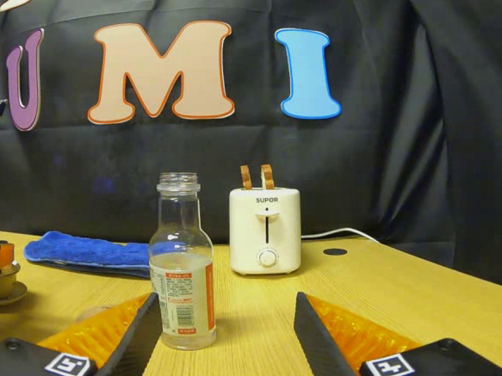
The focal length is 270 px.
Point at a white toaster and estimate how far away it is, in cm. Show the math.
Pixel: (264, 210)
Edge pixels: (229, 231), (300, 231)
Size in pixels = 300 - 229 = 71 px
True size: about 12.3 cm
Distance = focal length * true size / size in pixels = 270 * 12.3 / 71 = 46.8 cm
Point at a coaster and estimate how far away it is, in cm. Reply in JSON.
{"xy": [20, 286], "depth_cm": 28.2}
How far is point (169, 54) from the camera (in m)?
0.647
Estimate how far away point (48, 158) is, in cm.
65.1
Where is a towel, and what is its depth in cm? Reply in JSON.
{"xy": [65, 251], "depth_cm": 44.3}
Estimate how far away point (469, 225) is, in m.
0.570
